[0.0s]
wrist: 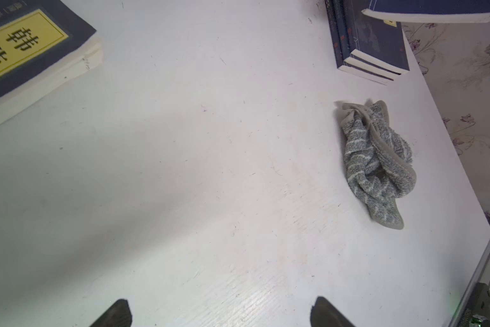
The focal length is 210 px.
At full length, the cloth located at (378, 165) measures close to 18.0cm.
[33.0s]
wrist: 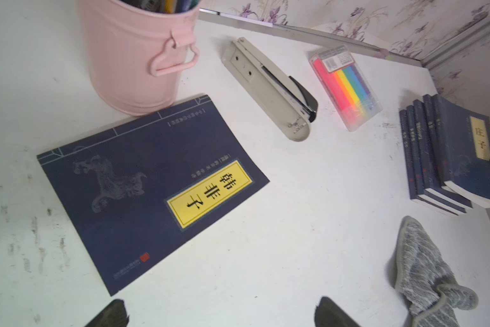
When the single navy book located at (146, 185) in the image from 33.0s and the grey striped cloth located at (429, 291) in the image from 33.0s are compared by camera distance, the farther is the grey striped cloth.
